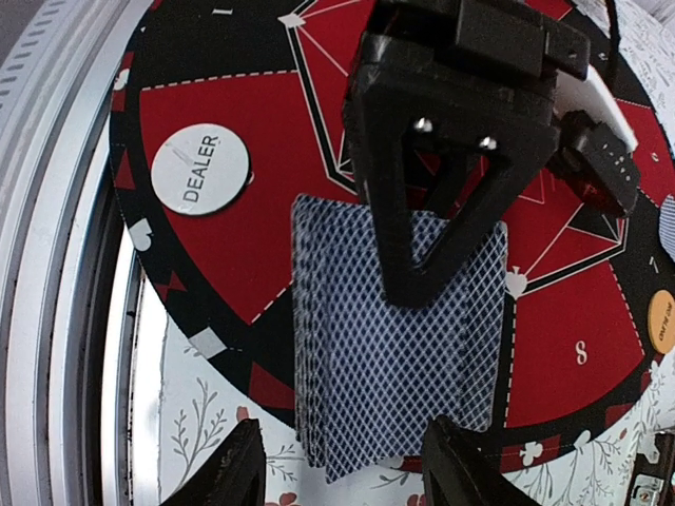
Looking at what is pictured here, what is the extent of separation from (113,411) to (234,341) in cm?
7.0

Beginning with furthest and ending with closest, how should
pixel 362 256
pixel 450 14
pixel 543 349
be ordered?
pixel 543 349 > pixel 362 256 > pixel 450 14

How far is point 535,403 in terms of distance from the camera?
0.526ft

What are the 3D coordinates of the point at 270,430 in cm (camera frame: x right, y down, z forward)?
(-2.9, 7.6, 13.8)

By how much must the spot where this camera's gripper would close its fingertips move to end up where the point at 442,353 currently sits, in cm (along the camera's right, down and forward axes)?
(4.0, -1.1, 4.3)

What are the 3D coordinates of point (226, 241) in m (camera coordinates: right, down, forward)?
(-0.049, -0.004, 0.152)

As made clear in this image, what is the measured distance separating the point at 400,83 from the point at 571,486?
23.3 cm

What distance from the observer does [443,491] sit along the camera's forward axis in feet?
0.241

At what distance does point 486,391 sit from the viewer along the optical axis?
136 millimetres

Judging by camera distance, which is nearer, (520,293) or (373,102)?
(373,102)

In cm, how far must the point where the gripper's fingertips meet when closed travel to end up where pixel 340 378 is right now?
4.0

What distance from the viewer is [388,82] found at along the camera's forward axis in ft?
0.288

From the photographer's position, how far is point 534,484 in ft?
0.494

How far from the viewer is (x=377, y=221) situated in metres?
0.111

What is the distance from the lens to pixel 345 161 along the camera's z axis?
0.173 m

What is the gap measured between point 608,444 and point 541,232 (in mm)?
149

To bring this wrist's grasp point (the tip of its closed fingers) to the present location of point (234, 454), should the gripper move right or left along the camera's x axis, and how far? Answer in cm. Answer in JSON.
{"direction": "left", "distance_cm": 2.6}

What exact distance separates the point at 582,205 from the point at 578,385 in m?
0.115

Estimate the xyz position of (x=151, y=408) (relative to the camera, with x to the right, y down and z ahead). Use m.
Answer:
(-0.081, 0.068, 0.131)

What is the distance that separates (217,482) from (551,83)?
14.3 centimetres

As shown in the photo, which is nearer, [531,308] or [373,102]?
[373,102]

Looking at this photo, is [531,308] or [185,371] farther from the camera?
[531,308]

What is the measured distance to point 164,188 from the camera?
0.491 feet

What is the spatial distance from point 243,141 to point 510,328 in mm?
163

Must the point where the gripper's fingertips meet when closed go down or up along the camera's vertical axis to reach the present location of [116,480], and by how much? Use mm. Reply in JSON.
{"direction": "down", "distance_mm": 55}

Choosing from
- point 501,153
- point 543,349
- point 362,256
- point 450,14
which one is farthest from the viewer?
point 543,349

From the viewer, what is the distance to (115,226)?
0.501 feet
